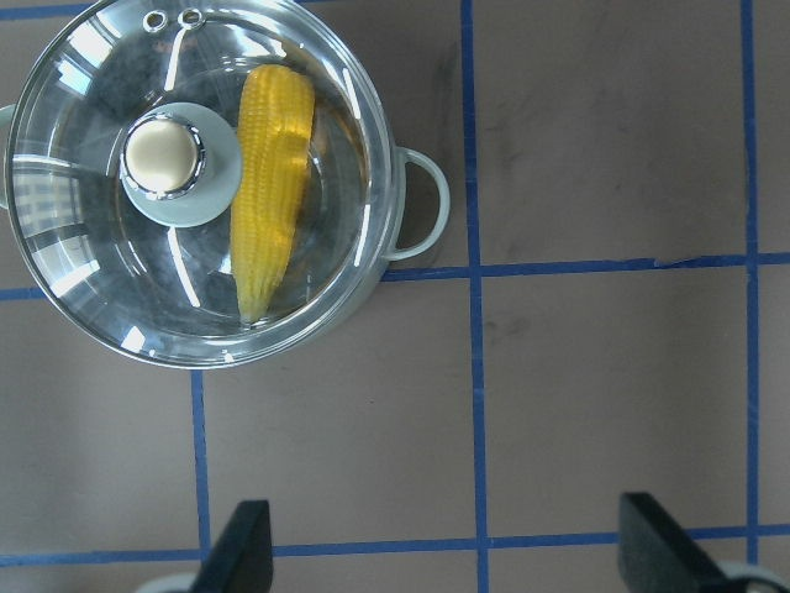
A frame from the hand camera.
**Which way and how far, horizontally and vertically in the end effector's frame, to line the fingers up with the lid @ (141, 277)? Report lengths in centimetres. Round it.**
Left by 20 centimetres, then up by 5 centimetres.

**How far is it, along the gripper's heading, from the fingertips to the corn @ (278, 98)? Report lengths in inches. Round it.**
10 inches.

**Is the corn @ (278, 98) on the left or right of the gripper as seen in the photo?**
Left.

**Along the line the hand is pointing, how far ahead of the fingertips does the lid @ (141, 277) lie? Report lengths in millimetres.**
258 millimetres.

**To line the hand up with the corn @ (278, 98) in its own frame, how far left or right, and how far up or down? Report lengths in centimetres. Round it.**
Left by 9 centimetres, then up by 17 centimetres.

